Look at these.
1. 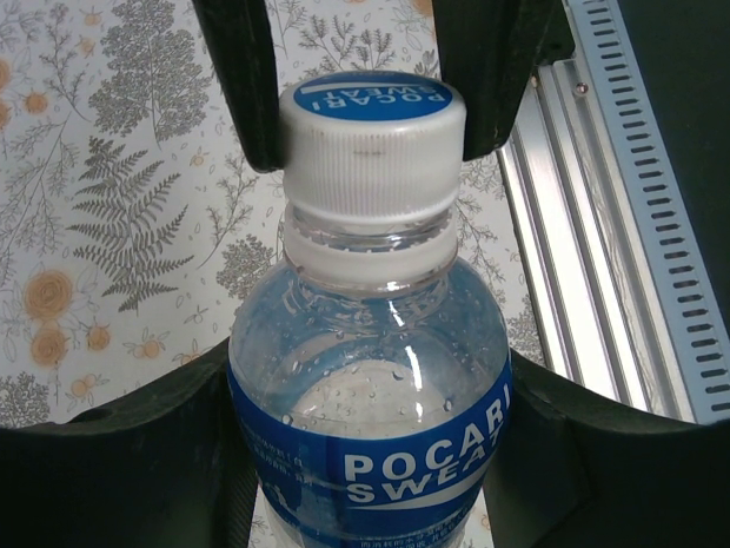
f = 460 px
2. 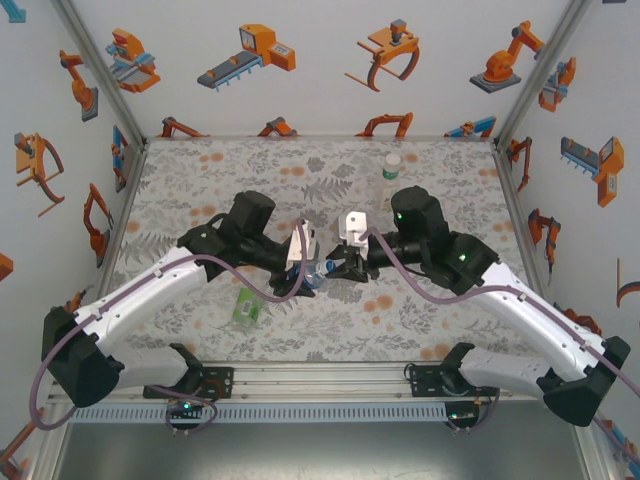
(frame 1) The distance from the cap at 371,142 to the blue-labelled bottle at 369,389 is 4.2 cm.
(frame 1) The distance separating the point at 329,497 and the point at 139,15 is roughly 47.6 cm.
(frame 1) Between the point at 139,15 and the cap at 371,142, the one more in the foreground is the cap at 371,142.
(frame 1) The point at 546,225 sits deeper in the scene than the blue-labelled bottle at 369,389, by 27.7 cm.
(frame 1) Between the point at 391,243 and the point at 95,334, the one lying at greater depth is the point at 95,334.
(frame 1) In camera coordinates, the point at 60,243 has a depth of 37.2 cm.
